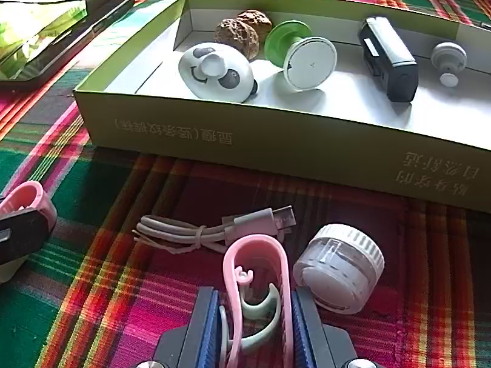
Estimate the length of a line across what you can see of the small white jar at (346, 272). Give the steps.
Physical size ≈ 2.6 cm
Edge pixels: (307, 246), (373, 290)
Size in pixels = sqrt((373 - 307)^2 + (290 - 246)^2) = 79 px
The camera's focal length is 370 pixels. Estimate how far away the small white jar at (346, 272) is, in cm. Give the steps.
Depth = focal length * physical size / size in pixels = 370 * 2.6 / 79 = 12.2 cm
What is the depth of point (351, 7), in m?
0.228
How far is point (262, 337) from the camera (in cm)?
11.4
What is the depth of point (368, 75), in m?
0.222
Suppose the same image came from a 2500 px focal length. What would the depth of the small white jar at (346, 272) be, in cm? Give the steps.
Depth = focal length * physical size / size in pixels = 2500 * 2.6 / 79 = 82.3 cm
